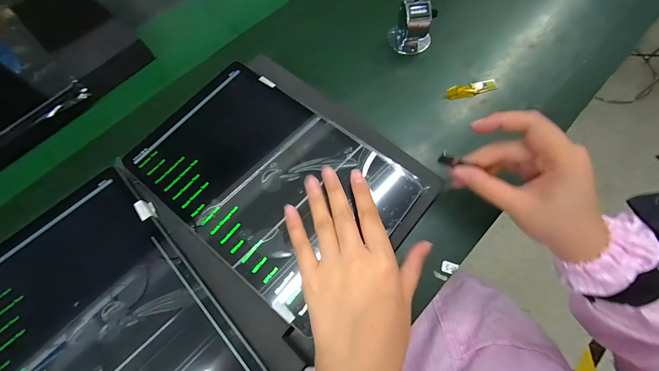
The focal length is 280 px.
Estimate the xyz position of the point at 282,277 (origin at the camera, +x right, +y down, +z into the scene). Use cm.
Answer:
(-4.0, 7.8, 23.7)

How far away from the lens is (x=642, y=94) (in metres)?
1.265

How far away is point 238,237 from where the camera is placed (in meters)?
0.251

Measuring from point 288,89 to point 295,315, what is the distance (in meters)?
0.227

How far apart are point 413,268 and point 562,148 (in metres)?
0.141

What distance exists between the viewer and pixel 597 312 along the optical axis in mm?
246

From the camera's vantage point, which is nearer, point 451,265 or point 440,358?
point 451,265

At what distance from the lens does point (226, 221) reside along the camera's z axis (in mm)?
257

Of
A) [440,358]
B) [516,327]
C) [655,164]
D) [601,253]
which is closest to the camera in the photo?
[601,253]

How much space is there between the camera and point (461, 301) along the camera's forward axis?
0.373m

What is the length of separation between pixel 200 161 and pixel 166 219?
63 millimetres

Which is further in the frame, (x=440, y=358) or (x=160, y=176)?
(x=440, y=358)

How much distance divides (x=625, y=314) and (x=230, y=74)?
44.0 centimetres

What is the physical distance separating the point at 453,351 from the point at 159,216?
351 millimetres

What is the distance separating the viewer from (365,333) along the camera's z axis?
18.3cm

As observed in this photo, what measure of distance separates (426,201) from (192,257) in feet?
0.723

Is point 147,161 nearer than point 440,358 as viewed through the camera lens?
Yes

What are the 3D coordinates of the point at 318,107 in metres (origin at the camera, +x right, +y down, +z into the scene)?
(-0.012, -0.084, 0.301)

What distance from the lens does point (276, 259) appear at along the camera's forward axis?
243 mm

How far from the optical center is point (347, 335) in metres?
0.183

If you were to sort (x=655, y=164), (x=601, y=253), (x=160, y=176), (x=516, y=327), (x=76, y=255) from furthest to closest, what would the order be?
(x=655, y=164) → (x=76, y=255) → (x=516, y=327) → (x=160, y=176) → (x=601, y=253)

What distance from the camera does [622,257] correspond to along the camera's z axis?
8.37 inches

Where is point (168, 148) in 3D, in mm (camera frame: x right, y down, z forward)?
(-166, -38, 286)
